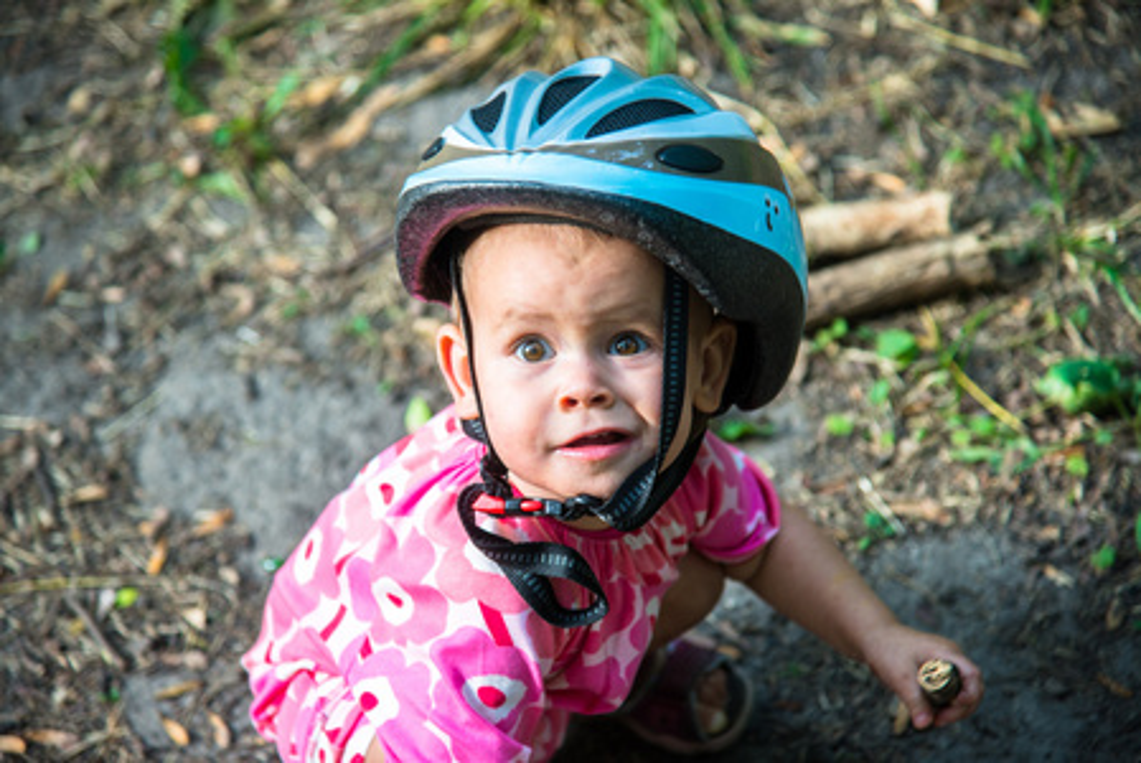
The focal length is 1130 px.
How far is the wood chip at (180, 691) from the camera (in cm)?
293.3
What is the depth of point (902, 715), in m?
2.71
